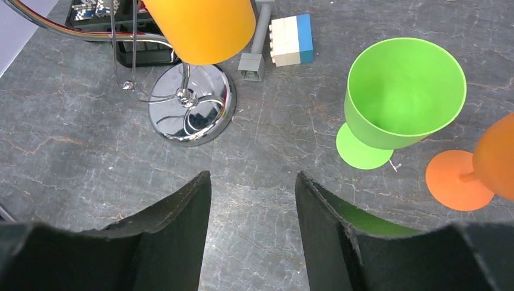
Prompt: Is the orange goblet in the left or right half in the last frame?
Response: right

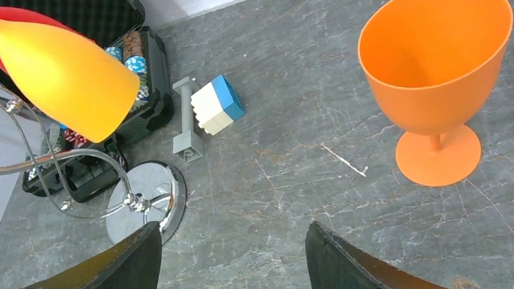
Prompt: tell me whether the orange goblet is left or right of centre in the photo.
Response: right

